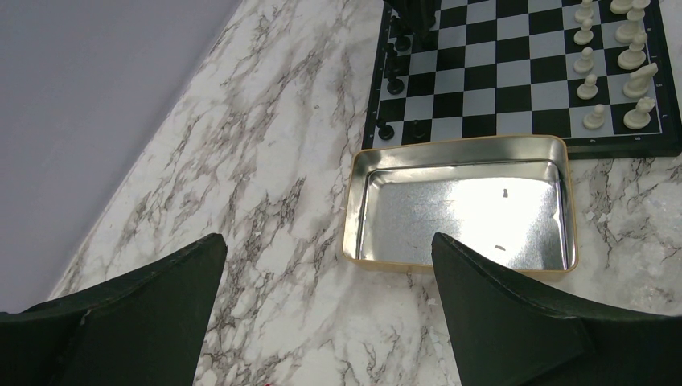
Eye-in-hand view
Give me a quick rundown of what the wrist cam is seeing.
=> The camera looks down at a white marble-patterned surface with a shallow gold-rimmed metal tray on it, which looks empty. Behind the tray is a black and white chessboard with light and dark pieces set on it. Two dark gripper fingers poke in from the bottom of the frame.
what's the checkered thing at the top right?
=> a chessboard
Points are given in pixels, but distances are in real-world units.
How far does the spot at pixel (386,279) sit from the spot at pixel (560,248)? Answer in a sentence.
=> Measured point to point, the spot at pixel (560,248) and the spot at pixel (386,279) are 15.8 centimetres apart.
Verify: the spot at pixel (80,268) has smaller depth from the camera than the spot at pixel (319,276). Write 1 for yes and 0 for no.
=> 0
